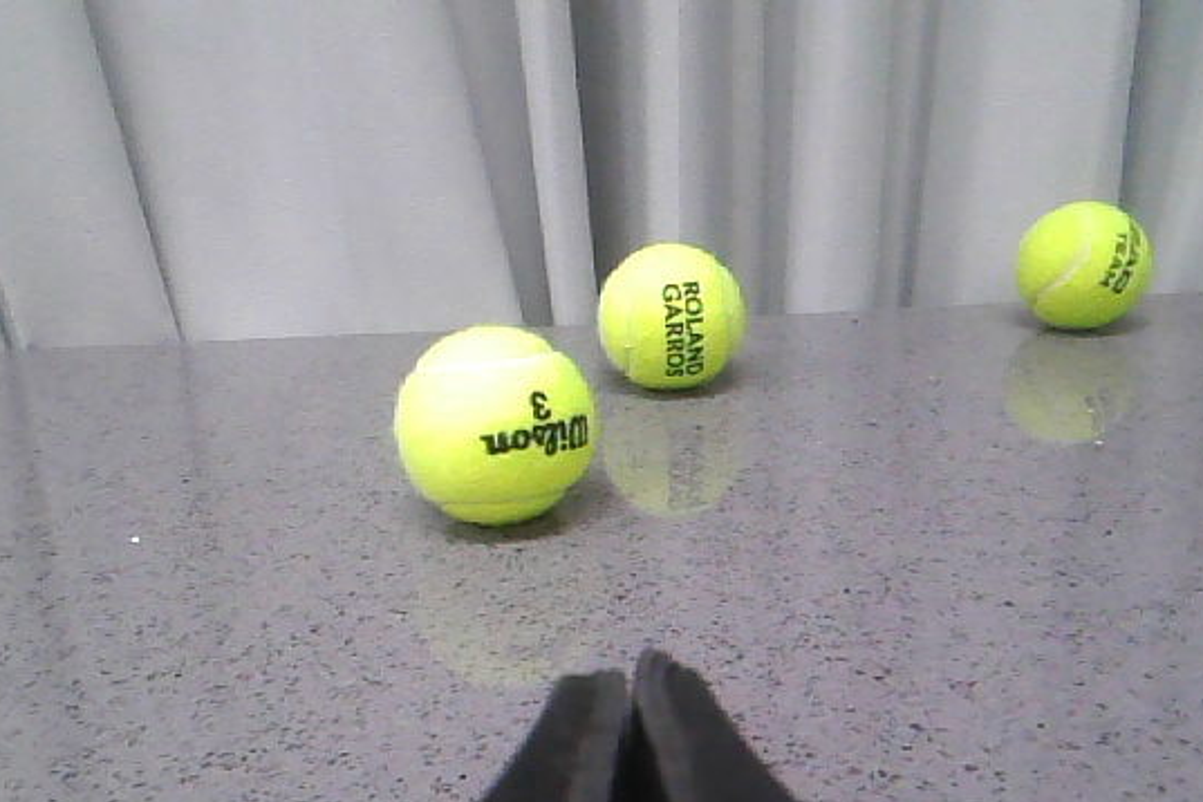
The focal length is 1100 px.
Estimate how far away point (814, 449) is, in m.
0.44
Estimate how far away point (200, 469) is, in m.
0.45
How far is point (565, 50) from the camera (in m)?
0.59
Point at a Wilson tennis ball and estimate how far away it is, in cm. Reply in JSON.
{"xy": [493, 404], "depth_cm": 34.7}
